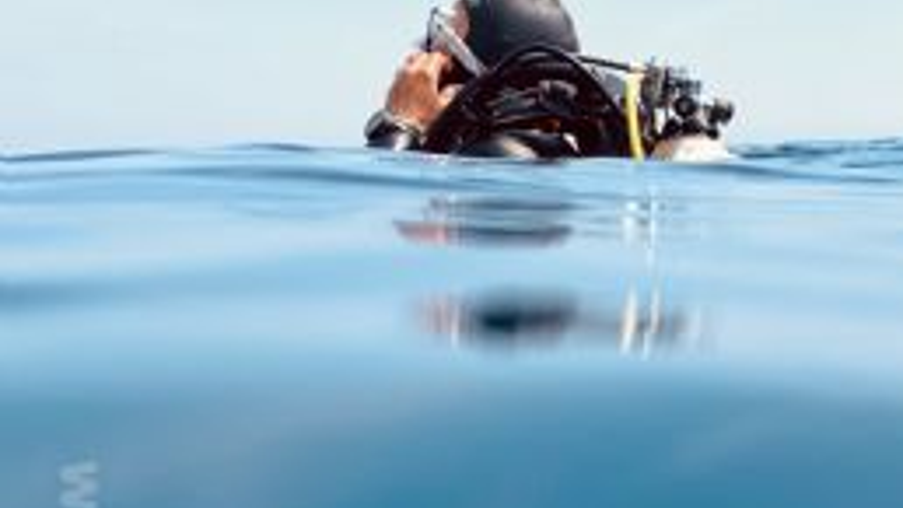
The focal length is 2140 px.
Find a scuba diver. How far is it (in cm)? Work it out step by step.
Location: (537, 89)
Edge pixels: (400, 68), (729, 117)
Size in the image = √((729 − 400)² + (117 − 68)²) = 333 px
Real size ≈ 66.0 cm
Distance from the camera = focal length × real size ÷ size in the image = 2140 × 66.0 ÷ 333 = 424.1 cm
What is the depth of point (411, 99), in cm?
450.8
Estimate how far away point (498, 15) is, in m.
4.739
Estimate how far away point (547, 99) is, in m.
4.175
